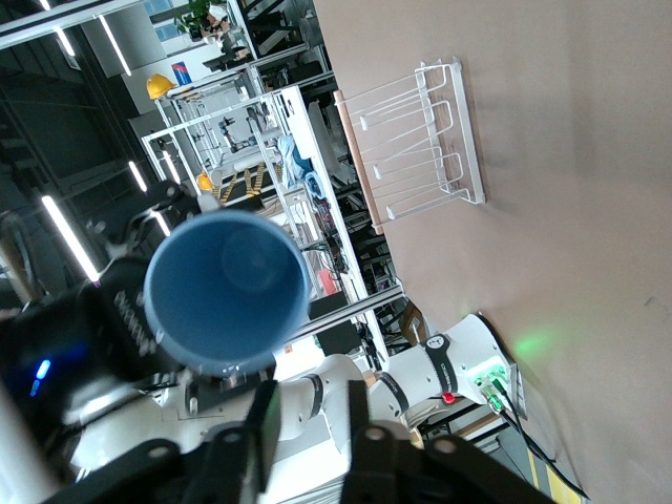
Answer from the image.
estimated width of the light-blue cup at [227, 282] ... 3.0 inches
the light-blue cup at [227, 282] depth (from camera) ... 8.9 inches
